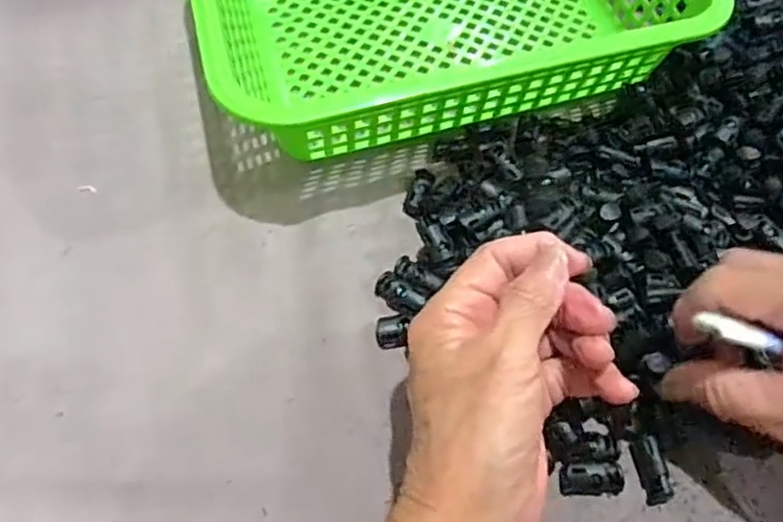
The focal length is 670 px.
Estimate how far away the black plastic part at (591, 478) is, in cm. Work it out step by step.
Opposite edges: (558, 481), (624, 478)
True size ≈ 3.0 cm
Apparent size = √((624 − 558)² + (481 − 478)²) = 66 px
Distance = focal length × true size / apparent size = 670 × 3.0 / 66 = 30.5 cm
